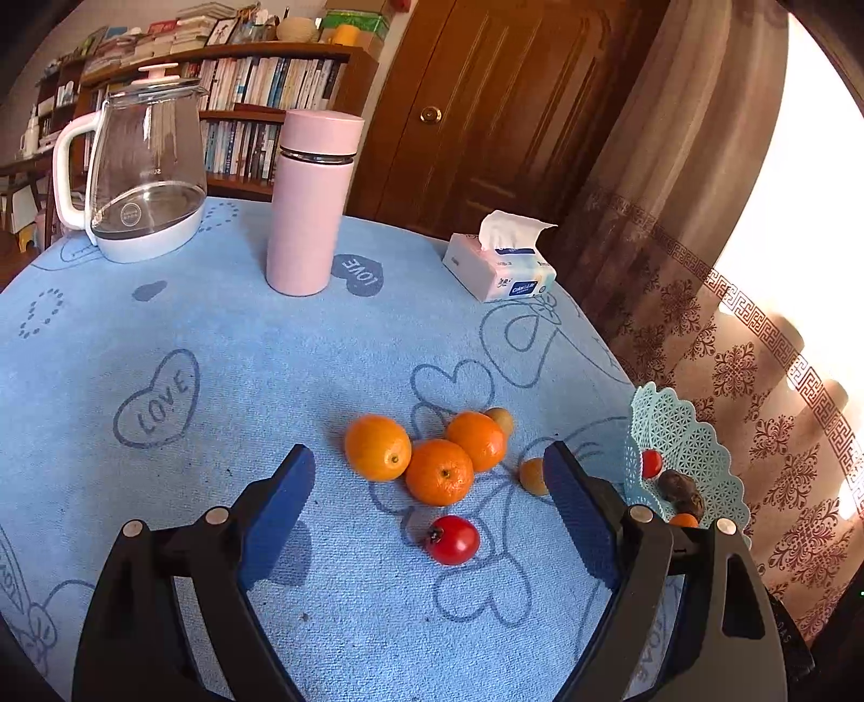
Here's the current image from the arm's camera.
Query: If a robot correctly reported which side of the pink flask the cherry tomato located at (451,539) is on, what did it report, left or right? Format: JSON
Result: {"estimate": "right"}
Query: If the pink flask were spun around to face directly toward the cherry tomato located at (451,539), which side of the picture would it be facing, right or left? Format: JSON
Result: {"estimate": "right"}
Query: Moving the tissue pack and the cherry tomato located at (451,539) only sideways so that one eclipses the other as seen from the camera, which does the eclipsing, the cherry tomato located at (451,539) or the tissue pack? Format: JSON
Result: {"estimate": "the cherry tomato"}
